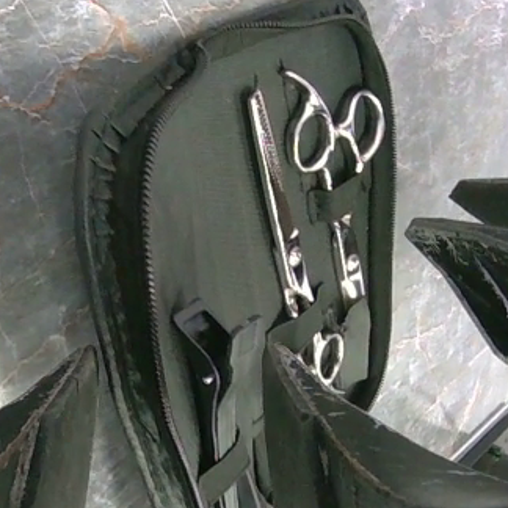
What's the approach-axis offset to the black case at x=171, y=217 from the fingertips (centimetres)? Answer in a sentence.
The axial distance from the jaws to the black case at x=171, y=217 is 6.1 centimetres.
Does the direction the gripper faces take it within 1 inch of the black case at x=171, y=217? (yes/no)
yes
